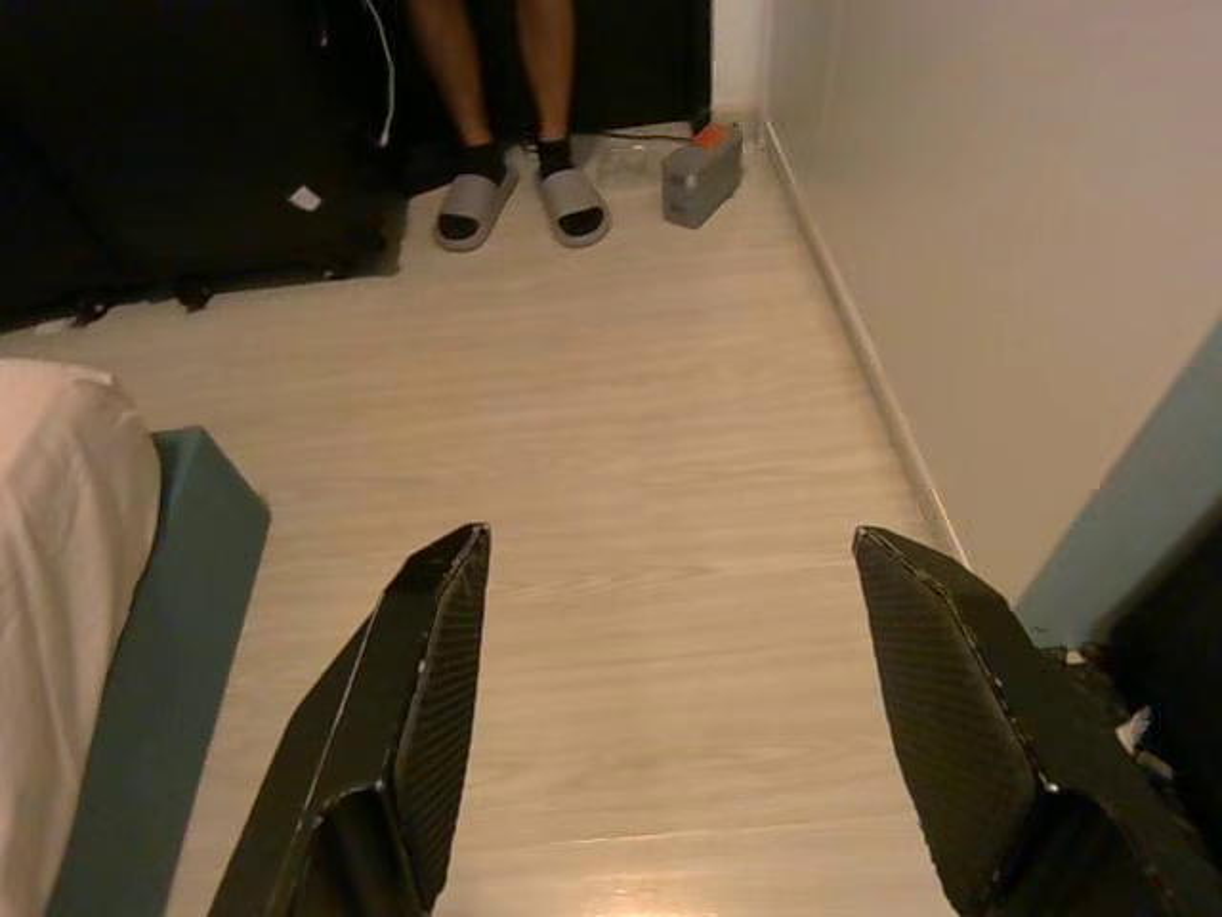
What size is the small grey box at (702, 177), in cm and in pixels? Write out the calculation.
True span ≈ 16.6 cm
Edges: (702, 128), (702, 224)
Span in the image = 224 − 128 = 96 px
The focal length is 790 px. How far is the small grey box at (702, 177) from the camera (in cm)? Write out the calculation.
Depth = focal length × true span / span in the image = 790 × 16.6 / 96 = 136.6 cm
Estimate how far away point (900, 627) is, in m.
0.099
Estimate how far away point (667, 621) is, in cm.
91.6
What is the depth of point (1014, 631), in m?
0.082
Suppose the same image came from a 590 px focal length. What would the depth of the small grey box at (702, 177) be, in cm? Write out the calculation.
Depth = focal length × true span / span in the image = 590 × 16.6 / 96 = 102.0 cm
